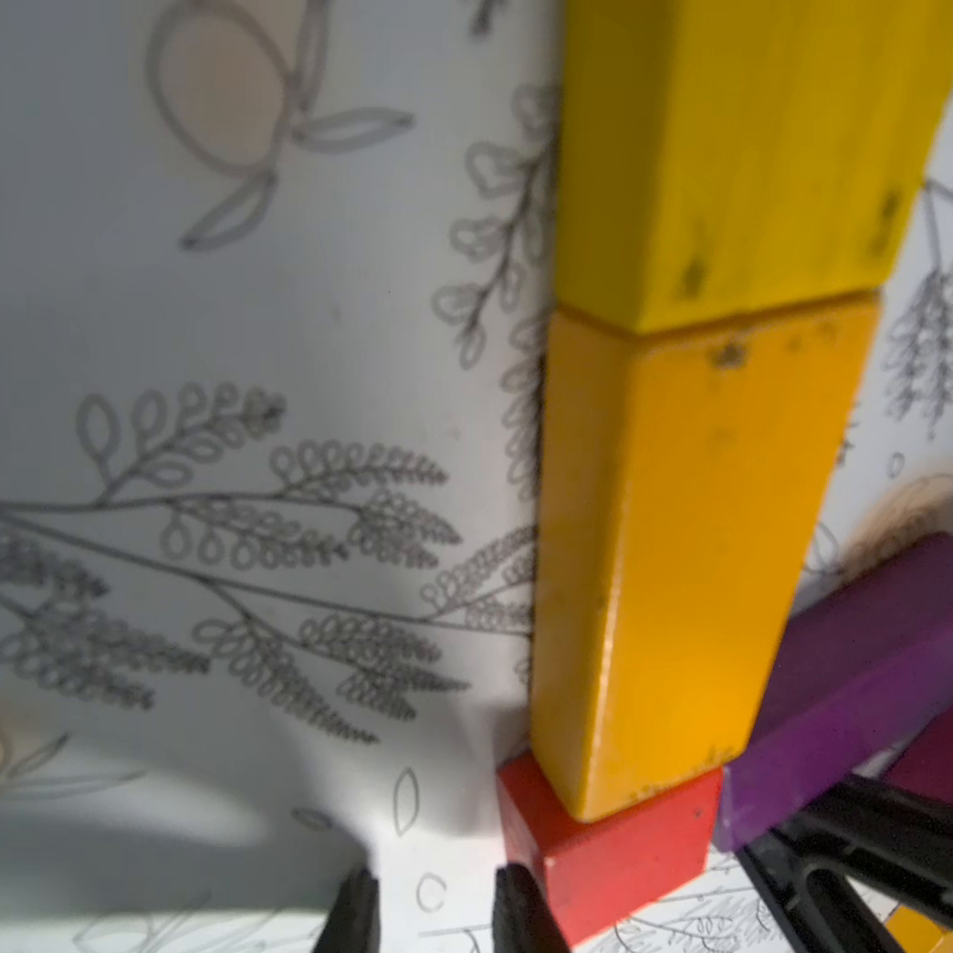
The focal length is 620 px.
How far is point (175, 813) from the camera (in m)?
0.073
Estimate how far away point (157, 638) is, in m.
0.061
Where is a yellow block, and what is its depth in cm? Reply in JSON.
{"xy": [751, 120], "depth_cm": 4.3}
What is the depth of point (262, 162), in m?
0.046
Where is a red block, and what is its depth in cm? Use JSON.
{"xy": [612, 864], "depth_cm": 9.0}
